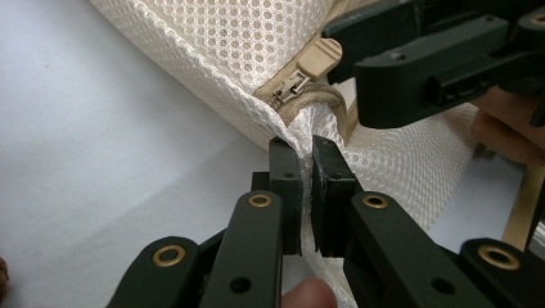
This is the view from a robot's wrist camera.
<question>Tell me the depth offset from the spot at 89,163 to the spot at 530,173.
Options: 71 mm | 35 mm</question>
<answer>71 mm</answer>
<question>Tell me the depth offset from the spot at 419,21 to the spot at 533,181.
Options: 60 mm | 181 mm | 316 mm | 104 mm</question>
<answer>60 mm</answer>
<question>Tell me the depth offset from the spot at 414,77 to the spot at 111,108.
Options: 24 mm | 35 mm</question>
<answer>35 mm</answer>
